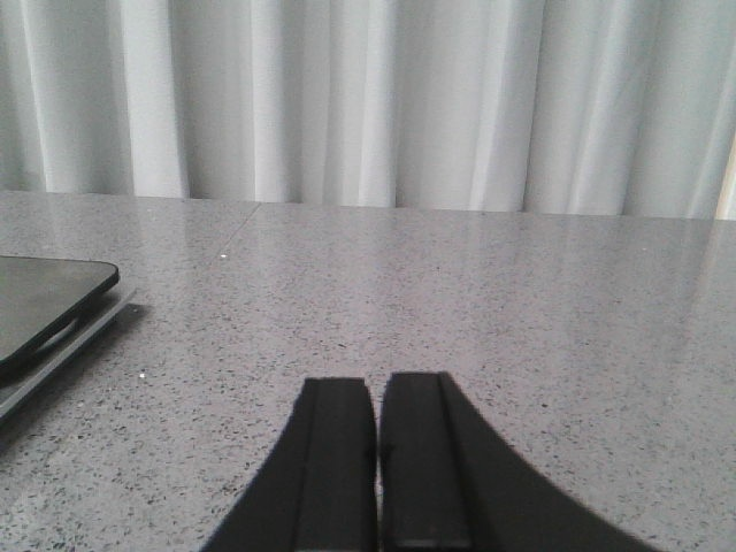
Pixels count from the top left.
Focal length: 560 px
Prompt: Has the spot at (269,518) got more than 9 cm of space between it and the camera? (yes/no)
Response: No

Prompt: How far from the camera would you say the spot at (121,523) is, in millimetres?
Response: It's 223 mm away.

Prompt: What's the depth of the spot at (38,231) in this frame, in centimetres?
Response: It's about 56.4 cm away.

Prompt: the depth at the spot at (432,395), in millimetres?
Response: Depth: 100 mm.

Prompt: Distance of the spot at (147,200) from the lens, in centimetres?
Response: Estimated at 69.1 cm.

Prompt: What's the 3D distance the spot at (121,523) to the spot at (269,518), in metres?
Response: Approximately 0.191 m.

